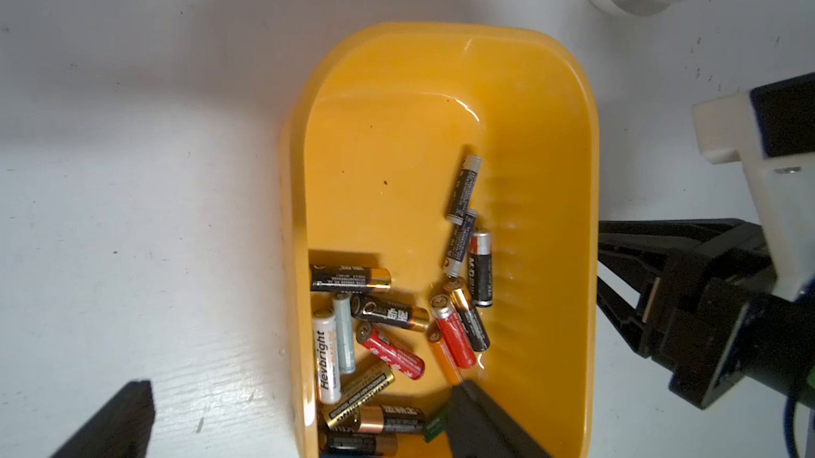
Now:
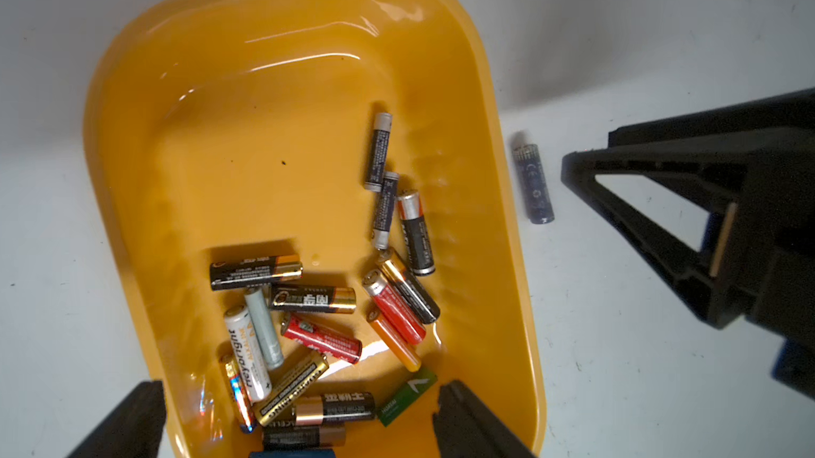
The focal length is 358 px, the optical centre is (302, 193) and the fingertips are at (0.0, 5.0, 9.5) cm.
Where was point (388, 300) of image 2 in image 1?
[453, 324]
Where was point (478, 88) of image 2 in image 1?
[587, 154]
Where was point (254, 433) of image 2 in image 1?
[322, 434]
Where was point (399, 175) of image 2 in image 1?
[477, 213]
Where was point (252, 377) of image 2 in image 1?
[330, 379]
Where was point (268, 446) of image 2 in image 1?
[331, 449]
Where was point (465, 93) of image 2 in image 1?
[568, 156]
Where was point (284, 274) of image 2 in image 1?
[376, 286]
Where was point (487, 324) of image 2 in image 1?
[536, 357]
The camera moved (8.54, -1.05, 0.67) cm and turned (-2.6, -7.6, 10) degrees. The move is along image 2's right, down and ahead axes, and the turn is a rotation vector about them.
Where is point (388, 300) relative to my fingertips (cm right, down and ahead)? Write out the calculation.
Same point in image 1: (453, 324)
Lens distortion: small
Without the rotation = (453, 324) rotated by (2.6, 7.6, -10) degrees = (531, 281)
Shift in x = 531 - 388 = 143 px
Pixels from centre = 531 - 302 = 229 px
Depth = (focal length * move right - pixels from centre * move ahead) / shift = (358 * 8.54 - 229 * 0.67) / 143 = (3057.32 - 153.43) / 143 = 2903.89 / 143 = 20.3 cm
Right of the camera ≈ 4.9 cm
Down from the camera ≈ 5.7 cm
From the fingertips = (right, down, depth) - fingertips = (4.9, 5.7, 20.3) - (0.0, 5.0, 9.5) = (4.9, 0.7, 10.8) cm
Between the fingers? no
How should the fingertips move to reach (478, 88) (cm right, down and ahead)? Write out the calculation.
Same point in image 1: (587, 154)
Lens distortion: small
Without the rotation = (587, 154) rotated by (2.6, 7.6, -10) degrees = (663, 71)
Shift in x = 663 - 478 = 185 px
Pixels from centre = 663 - 302 = 361 px
Depth = (focal length * move right - pixels from centre * move ahead) / shift = (358 * 8.54 - 361 * 0.67) / 185 = (3057.32 - 241.87) / 185 = 2815.45 / 185 = 15.2 cm
Right of the camera ≈ 7.5 cm
Down from the camera ≈ -4.2 cm
From the fingertips = (right, down, depth) - fingertips = (7.5, -4.2, 15.2) - (0.0, 5.0, 9.5) = (7.5, -9.2, 5.7) cm
Between the fingers? no
